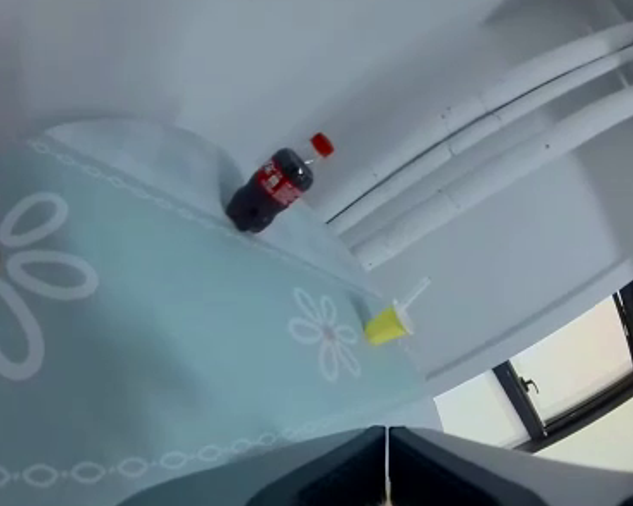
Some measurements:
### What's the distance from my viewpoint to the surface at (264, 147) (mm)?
858mm from the camera.

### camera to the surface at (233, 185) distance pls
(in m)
I'd say 0.419m.

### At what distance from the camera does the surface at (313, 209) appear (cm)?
74.6cm from the camera.

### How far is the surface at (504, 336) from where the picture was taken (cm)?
The depth is 77.4cm.

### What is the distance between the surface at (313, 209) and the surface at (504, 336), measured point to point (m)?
My estimate is 0.826m.

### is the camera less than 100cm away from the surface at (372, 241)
yep

